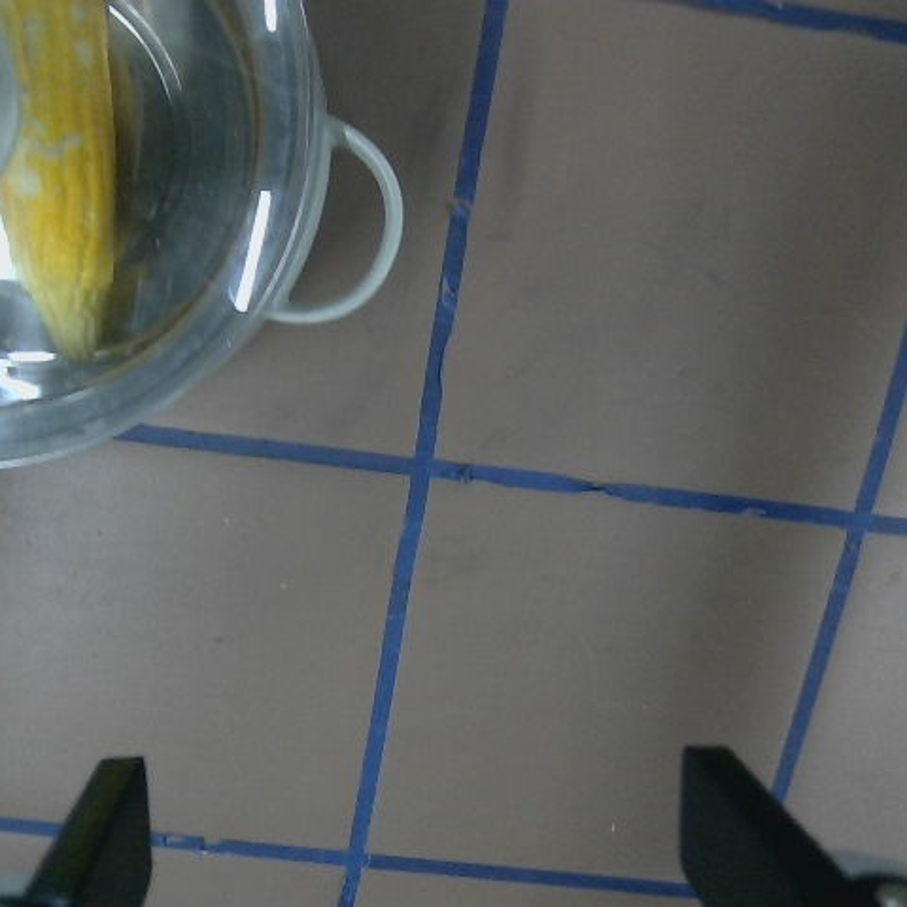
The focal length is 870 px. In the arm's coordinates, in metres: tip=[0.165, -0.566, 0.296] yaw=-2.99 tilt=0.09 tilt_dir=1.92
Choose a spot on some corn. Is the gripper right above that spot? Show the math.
Corn: at (61, 174)
Spot straight below the gripper: (358, 462)
Offset right in the image ≈ -0.112 m
Offset up in the image ≈ 0.130 m
Image right, in the arm's axes = (cos(yaw), sin(yaw)) = (cos(-2.99), sin(-2.99)) = (-0.989, -0.151)
Image up, in the arm's axes = (-sin(yaw), cos(yaw)) = (0.151, -0.989)
Move = offset right × image right + offset up × image up = -0.112 × (-0.989, -0.151) + 0.130 × (0.151, -0.989) = (0.130, -0.112) m
New position = tip + move = (0.165, -0.566) + (0.130, -0.112) = (0.295, -0.678) m
Distance to move = √(0.130² + (-0.112)²) = 0.172 m
Lined up (within 0.02 m)? 0.172 ≥ 0.02, so no
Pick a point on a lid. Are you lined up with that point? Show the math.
Lid: at (19, 212)
Spot straight below the gripper: (358, 462)
Offset right in the image ≈ -0.130 m
Offset up in the image ≈ 0.118 m
Image right, in the arm's axes = (cos(yaw), sin(yaw)) = (cos(-2.99), sin(-2.99)) = (-0.989, -0.151)
Image up, in the arm's axes = (-sin(yaw), cos(yaw)) = (0.151, -0.989)
Move = offset right × image right + offset up × image up = -0.130 × (-0.989, -0.151) + 0.118 × (0.151, -0.989) = (0.146, -0.097) m
New position = tip + move = (0.165, -0.566) + (0.146, -0.097) = (0.311, -0.663) m
Distance to move = √(0.146² + (-0.097)²) = 0.175 m
Lined up (within 0.02 m)? 0.175 ≥ 0.02, so no
